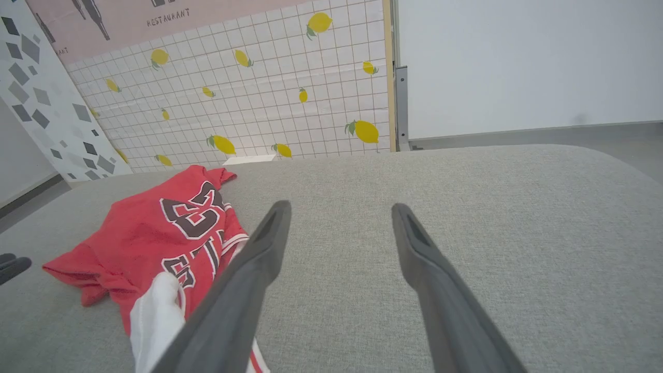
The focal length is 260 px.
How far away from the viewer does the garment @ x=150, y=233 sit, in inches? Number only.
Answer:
10.3
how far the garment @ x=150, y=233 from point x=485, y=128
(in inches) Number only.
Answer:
44.4
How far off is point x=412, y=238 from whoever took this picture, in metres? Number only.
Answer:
0.087
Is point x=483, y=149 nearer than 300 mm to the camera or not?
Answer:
No
